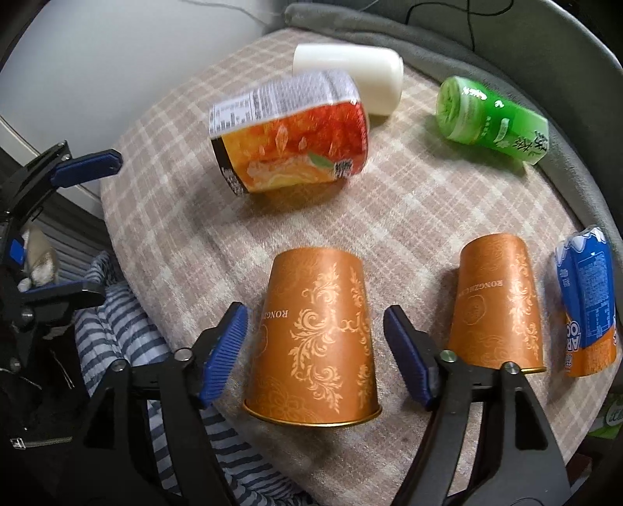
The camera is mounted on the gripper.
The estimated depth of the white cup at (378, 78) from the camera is 16 centimeters.
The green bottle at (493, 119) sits 14 centimeters from the camera.
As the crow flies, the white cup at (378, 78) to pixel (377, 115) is 5 centimeters.
